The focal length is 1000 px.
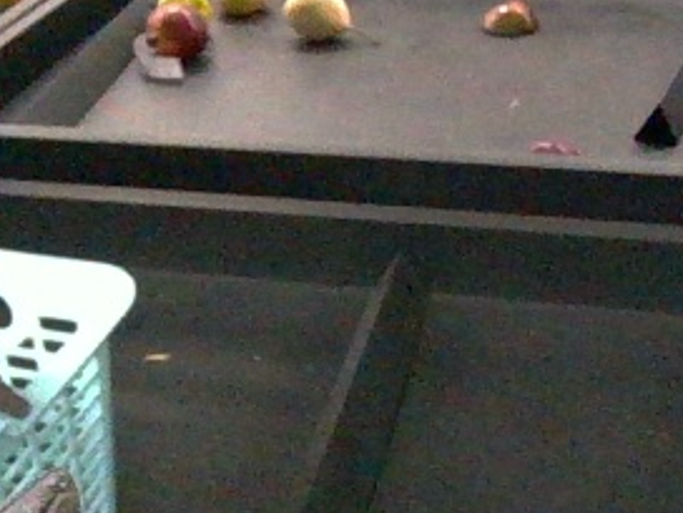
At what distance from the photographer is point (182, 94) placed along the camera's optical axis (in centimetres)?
124.8

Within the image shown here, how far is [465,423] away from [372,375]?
7.7 cm

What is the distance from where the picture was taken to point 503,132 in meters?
1.11

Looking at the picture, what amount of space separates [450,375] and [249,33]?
79.5cm

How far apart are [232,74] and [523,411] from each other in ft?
2.38

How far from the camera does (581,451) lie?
68.3 centimetres

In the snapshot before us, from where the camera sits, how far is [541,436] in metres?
0.70

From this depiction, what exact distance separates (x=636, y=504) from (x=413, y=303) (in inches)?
10.00

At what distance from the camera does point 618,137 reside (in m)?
1.09

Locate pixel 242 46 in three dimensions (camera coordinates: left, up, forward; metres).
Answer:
(0.133, 0.284, 1.378)

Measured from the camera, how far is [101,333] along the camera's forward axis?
52.2 centimetres

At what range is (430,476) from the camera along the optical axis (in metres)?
0.67

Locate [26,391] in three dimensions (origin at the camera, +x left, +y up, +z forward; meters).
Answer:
(0.149, -0.064, 0.483)

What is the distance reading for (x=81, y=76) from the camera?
4.200 ft

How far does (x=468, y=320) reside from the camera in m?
0.82

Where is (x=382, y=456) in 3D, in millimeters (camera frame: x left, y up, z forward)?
(-29, -139, 690)

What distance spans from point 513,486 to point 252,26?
3.128 ft
